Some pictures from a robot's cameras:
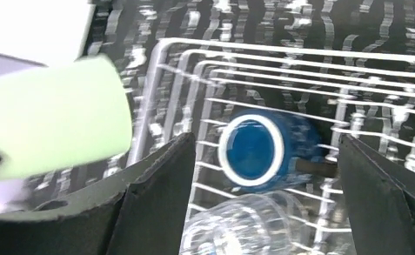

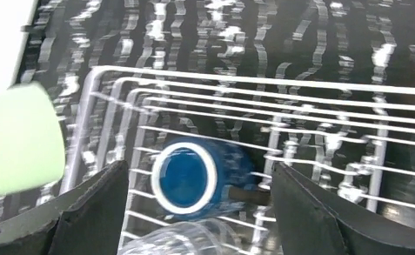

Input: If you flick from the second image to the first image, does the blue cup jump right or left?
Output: Right
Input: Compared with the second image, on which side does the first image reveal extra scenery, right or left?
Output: Left
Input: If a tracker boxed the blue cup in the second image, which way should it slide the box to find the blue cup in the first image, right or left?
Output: Right
